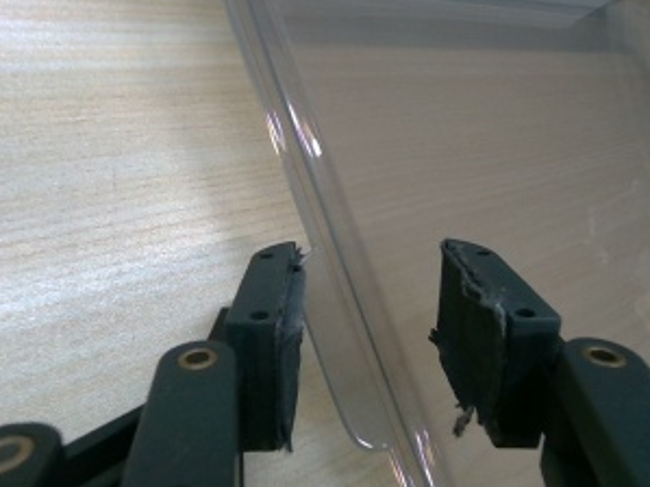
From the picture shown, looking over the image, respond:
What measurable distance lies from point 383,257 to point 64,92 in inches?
3.51

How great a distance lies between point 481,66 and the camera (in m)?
0.205

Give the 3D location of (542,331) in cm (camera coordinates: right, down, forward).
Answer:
(3.2, 1.3, 6.8)

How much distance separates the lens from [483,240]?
0.535ft

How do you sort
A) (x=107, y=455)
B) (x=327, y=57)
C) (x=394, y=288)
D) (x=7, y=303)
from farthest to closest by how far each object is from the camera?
1. (x=327, y=57)
2. (x=394, y=288)
3. (x=7, y=303)
4. (x=107, y=455)

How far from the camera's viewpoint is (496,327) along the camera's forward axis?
7.2 cm

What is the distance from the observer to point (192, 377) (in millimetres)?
62

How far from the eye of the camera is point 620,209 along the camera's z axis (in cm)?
21.7

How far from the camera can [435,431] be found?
10.9cm

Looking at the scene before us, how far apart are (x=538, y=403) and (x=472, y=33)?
18.7 cm

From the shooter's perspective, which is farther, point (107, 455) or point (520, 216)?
point (520, 216)

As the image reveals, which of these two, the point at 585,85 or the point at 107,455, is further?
the point at 585,85

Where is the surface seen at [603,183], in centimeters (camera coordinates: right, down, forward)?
(13.1, -2.8, 21.9)

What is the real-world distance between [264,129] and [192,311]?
5.6cm

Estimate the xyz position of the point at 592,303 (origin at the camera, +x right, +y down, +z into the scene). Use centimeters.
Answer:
(10.3, 2.3, 17.9)

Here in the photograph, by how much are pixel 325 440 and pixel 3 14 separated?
0.126m

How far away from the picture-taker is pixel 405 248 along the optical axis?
0.136 meters

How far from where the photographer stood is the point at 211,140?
0.415ft

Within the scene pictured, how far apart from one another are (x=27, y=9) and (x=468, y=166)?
0.466 ft

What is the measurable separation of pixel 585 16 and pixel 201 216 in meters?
0.284

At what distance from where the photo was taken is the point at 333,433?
0.105m

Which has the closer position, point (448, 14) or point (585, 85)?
point (448, 14)

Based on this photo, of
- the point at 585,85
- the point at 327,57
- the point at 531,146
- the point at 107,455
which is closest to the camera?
the point at 107,455
